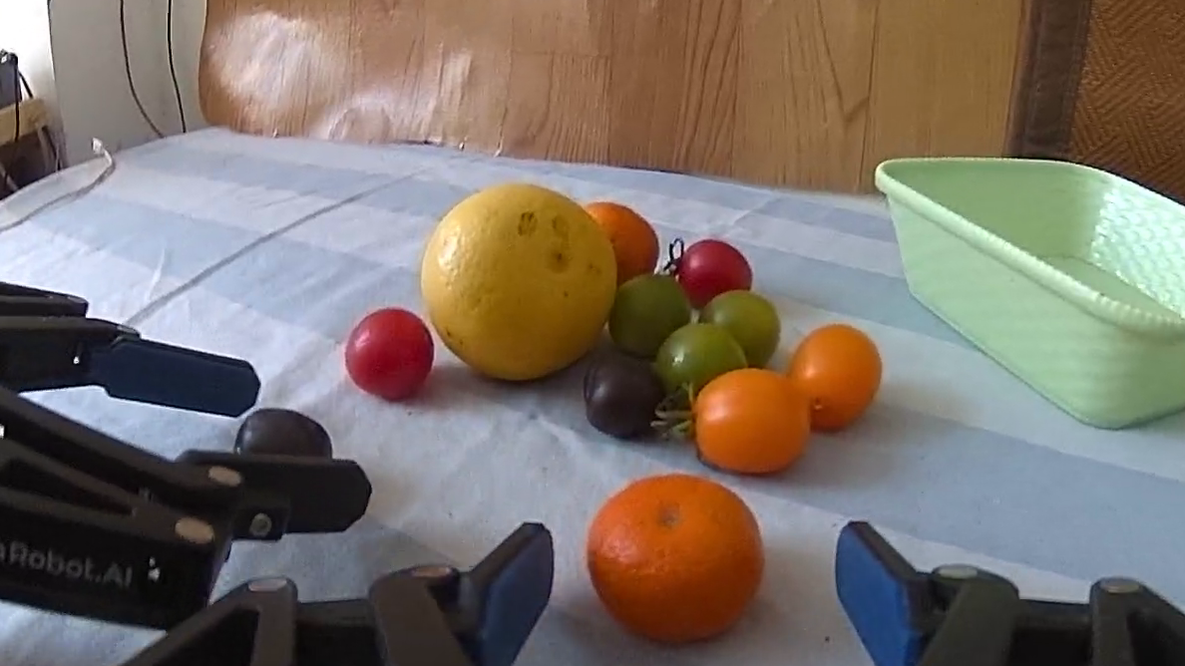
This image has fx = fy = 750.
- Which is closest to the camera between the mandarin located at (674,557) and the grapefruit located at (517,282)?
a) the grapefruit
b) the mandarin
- b
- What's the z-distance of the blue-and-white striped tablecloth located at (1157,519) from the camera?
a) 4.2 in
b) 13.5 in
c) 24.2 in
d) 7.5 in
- d
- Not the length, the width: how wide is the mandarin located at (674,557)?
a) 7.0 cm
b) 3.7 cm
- b
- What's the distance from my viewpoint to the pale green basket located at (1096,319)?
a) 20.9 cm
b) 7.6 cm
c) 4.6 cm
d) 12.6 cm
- a
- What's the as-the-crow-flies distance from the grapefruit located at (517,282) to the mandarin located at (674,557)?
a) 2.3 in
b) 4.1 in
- b
